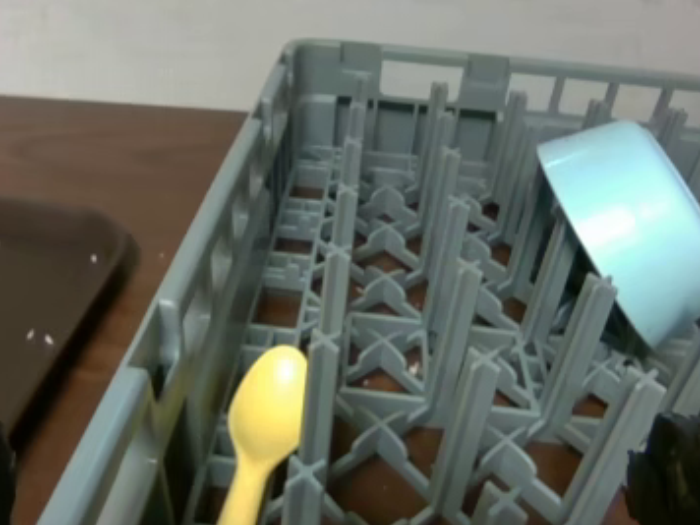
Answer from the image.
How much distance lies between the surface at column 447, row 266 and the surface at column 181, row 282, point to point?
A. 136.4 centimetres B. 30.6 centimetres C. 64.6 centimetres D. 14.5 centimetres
D
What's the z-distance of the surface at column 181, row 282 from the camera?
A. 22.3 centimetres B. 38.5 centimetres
A
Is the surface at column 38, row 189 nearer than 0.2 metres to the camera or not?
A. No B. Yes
A
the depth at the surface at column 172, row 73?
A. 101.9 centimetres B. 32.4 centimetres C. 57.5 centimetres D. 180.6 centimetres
C
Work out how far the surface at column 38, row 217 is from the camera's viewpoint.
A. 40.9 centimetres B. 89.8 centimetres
A
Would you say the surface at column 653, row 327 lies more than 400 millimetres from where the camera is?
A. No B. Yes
A
